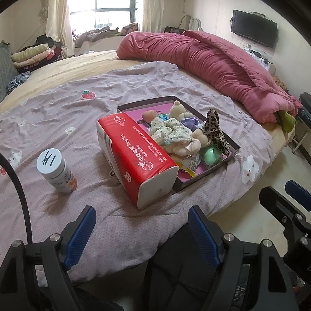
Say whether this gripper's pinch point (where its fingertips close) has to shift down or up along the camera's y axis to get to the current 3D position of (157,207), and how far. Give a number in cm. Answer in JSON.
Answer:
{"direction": "down", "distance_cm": 4.9}

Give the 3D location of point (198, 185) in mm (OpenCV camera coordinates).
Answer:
(92, 61, 296)

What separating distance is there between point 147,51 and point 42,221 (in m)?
1.201

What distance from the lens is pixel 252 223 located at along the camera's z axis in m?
0.717

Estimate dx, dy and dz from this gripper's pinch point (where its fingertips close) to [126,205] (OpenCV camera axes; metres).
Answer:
(-0.041, 0.045, 0.124)

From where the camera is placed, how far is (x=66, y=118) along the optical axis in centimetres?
41.7

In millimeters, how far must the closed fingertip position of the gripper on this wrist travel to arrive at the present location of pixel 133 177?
81

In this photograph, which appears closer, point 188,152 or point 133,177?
point 133,177

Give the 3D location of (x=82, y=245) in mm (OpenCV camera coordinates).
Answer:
(-48, 59, 74)

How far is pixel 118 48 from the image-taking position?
3.254 feet

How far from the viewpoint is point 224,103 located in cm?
55.8

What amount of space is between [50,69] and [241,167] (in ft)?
5.174

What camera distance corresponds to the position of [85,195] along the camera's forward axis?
0.837ft

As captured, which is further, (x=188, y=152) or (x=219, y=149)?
(x=219, y=149)

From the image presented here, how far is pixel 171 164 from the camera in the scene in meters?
0.219

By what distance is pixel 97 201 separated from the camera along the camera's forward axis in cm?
24.8

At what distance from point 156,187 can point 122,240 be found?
0.365 ft

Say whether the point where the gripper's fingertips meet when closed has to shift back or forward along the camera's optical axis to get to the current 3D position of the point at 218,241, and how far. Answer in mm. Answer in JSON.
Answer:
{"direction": "back", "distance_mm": 58}

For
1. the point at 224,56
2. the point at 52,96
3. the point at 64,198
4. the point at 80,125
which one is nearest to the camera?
the point at 64,198

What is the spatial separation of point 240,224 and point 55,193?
3.056ft

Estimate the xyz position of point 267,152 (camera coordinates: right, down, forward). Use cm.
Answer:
(42.5, -2.2, 43.8)

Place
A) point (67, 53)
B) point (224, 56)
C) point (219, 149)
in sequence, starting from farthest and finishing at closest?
point (67, 53)
point (224, 56)
point (219, 149)

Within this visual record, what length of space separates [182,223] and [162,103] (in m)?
0.398

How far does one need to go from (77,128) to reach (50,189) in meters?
0.202

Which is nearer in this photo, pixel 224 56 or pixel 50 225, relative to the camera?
pixel 50 225

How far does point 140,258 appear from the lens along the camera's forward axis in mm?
233

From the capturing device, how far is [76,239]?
0.229 ft
